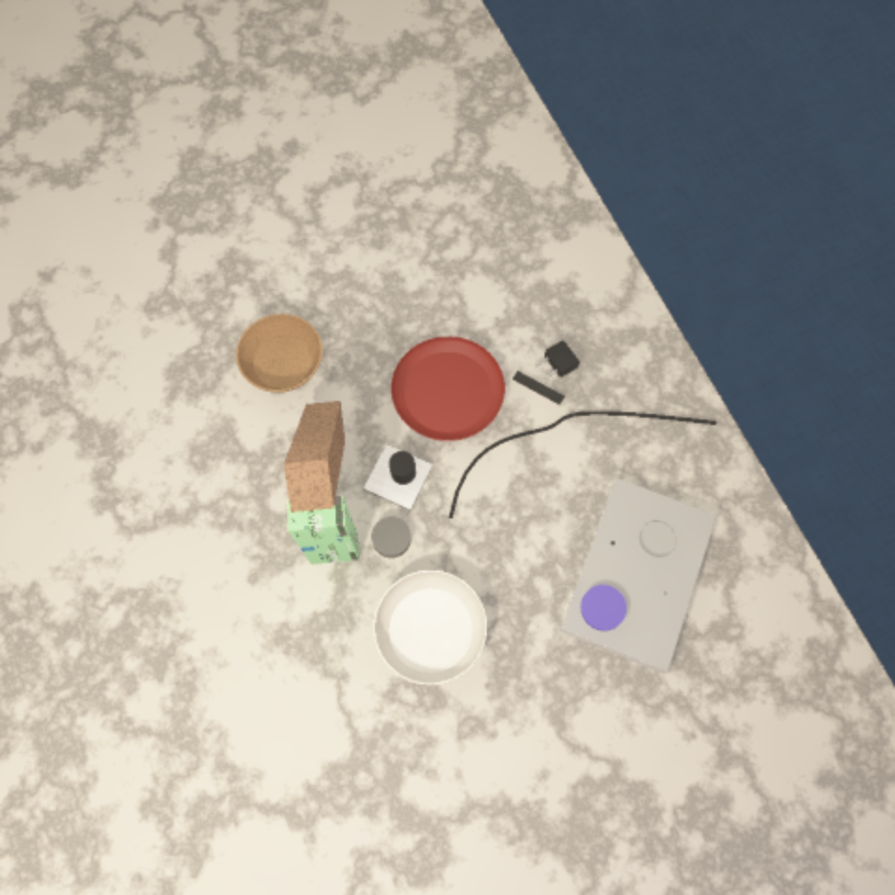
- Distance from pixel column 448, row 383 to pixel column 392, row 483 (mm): 145
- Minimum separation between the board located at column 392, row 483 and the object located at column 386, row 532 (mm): 16
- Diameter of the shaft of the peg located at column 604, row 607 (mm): 49
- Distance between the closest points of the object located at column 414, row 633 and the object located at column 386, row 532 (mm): 32
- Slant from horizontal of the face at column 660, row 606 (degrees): 0
